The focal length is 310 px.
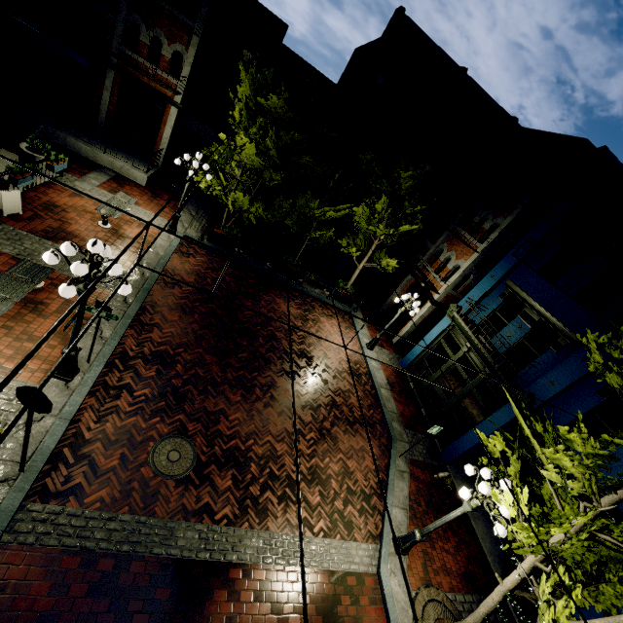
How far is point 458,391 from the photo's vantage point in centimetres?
1304

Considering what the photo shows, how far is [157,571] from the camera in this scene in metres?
5.59

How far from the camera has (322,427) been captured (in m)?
10.3

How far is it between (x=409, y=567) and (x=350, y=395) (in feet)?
18.0

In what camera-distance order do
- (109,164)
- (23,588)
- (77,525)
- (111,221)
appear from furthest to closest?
(109,164)
(111,221)
(77,525)
(23,588)

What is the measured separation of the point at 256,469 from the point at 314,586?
2.72 metres

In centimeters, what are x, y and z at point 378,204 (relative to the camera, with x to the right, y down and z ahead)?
(306, -489, 1428)

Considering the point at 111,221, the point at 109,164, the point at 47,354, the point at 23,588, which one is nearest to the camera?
the point at 23,588

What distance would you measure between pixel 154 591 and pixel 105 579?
2.71ft

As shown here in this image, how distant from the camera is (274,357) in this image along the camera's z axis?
459 inches

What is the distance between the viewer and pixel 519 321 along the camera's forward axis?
11.9m

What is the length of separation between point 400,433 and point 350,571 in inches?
216

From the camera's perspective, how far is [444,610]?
7.71 metres

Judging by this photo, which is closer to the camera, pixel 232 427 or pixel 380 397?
pixel 232 427

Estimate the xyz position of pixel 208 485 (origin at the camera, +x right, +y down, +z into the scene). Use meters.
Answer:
(-2.35, 3.98, 7.14)

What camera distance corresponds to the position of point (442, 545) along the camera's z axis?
9.19m

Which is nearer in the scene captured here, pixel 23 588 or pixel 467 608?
pixel 23 588

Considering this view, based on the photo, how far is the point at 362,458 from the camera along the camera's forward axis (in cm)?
1022

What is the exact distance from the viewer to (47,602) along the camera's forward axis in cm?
470

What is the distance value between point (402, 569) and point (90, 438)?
22.3 ft

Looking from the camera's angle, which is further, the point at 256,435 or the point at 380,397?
the point at 380,397

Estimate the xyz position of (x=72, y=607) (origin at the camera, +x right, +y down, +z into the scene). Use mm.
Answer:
(-3674, 4557, 4789)

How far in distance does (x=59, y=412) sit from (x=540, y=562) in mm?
10191
